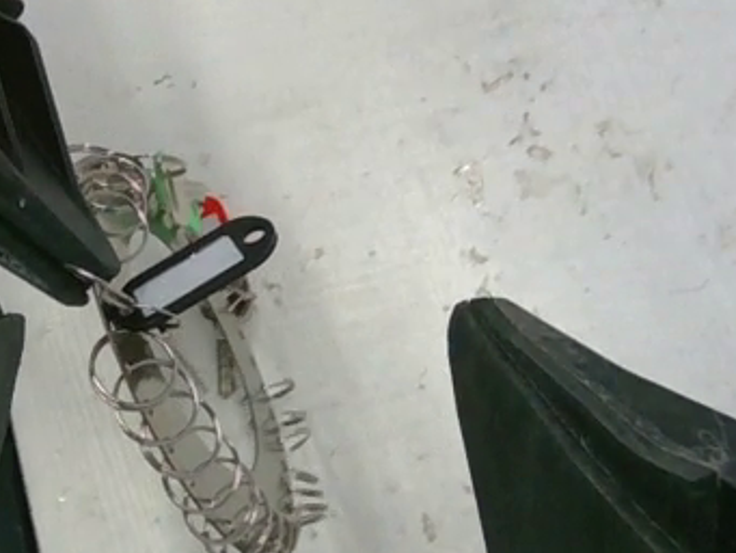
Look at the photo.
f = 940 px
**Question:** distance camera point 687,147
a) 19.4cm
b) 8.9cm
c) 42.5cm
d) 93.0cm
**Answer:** c

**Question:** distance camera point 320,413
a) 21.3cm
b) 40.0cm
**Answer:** b

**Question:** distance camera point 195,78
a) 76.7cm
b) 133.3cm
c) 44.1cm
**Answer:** c

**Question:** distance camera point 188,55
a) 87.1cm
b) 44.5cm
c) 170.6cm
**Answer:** b

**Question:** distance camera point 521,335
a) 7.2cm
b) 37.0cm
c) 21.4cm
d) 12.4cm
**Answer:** d

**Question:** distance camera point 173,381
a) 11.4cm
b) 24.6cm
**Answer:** b

